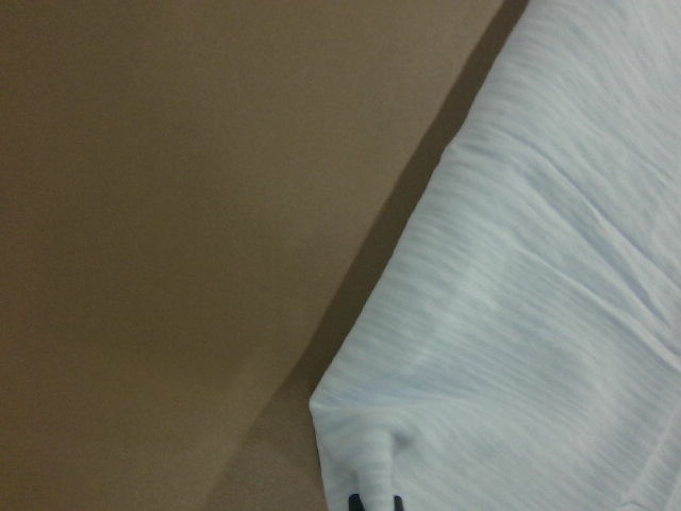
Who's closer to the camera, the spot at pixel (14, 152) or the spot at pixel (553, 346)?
the spot at pixel (14, 152)
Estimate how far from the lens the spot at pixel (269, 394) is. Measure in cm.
16.4 centimetres
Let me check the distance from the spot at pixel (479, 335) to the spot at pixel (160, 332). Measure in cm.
10.8 centimetres
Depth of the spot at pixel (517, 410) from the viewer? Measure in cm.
18.4 centimetres
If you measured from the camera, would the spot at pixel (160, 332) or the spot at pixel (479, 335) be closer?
the spot at pixel (160, 332)
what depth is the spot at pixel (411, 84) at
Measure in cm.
17.3 centimetres
